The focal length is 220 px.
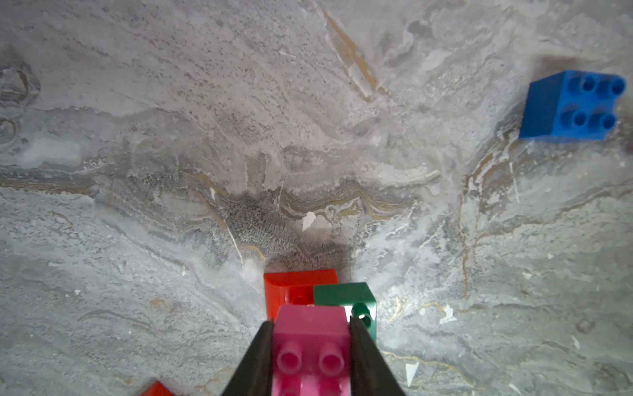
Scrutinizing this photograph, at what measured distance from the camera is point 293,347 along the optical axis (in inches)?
3.10

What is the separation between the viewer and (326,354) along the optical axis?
0.252 ft

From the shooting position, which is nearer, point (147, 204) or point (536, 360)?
point (147, 204)

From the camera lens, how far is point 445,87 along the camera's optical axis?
0.132 metres

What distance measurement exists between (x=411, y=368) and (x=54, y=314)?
0.248 meters

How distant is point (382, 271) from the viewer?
0.490 feet

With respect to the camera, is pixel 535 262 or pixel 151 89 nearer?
pixel 151 89

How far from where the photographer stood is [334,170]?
0.138 m

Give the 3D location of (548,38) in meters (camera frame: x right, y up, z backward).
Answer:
(0.139, 0.090, -0.130)

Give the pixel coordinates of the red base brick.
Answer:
[291,284]

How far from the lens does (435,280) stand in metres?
0.152

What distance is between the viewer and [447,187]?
14.2cm

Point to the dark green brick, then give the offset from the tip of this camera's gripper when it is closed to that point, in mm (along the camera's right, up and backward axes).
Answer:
(342, 294), offset (17, 6, -21)

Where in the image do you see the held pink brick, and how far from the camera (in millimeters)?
[309,346], 80 millimeters

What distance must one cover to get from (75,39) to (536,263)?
312 mm

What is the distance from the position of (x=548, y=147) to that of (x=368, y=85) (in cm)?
12.1

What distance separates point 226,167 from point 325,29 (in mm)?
93

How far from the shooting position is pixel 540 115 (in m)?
0.126

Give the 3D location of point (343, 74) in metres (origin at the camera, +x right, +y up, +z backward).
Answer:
(0.019, 0.070, -0.129)
